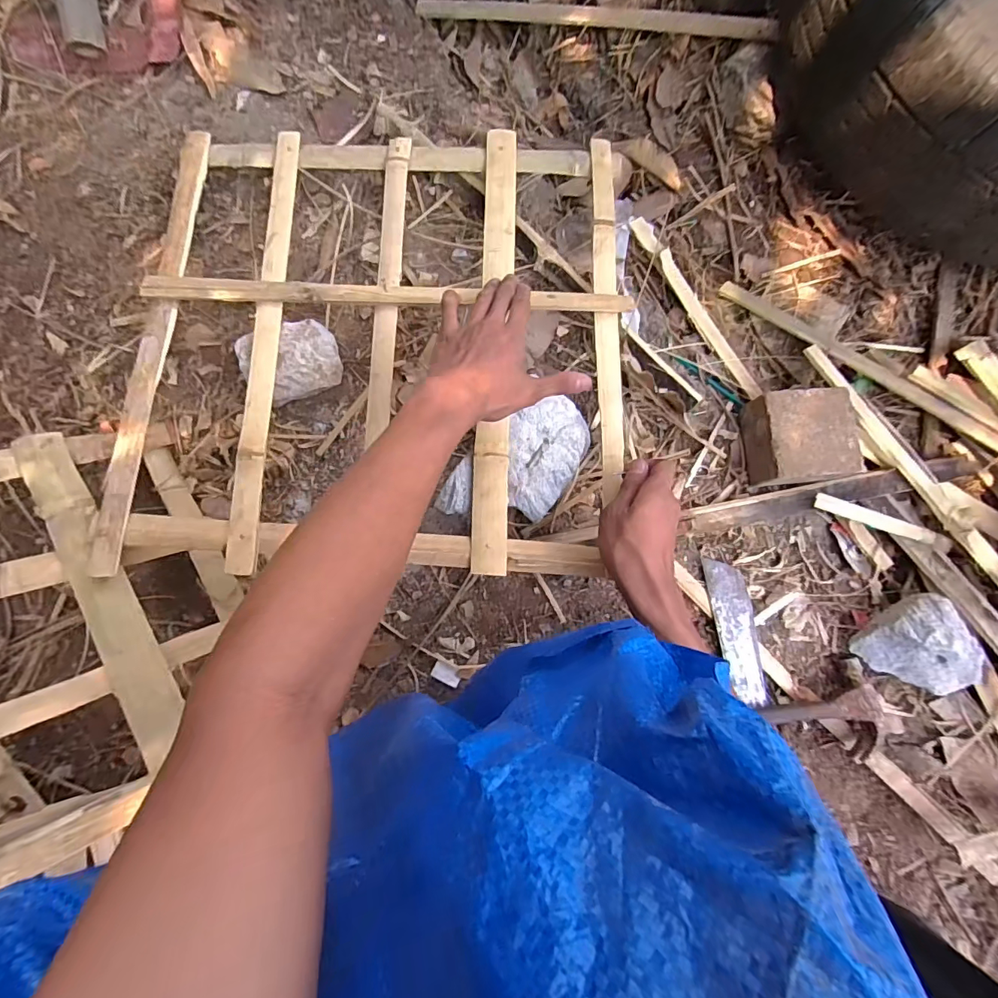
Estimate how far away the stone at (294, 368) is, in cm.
53.7
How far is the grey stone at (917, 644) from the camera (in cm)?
52.2
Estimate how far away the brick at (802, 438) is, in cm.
54.6
